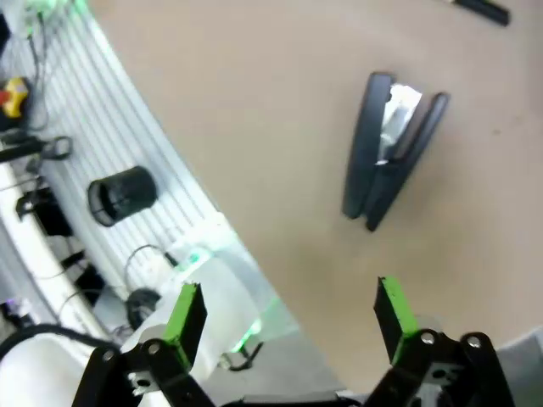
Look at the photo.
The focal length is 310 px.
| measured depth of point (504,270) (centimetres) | 23.1 |
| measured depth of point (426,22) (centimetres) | 19.4 |
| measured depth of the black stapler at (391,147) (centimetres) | 21.7 |
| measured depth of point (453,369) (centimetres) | 8.3 |
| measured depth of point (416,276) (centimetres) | 26.7 |
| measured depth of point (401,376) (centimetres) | 7.7 |
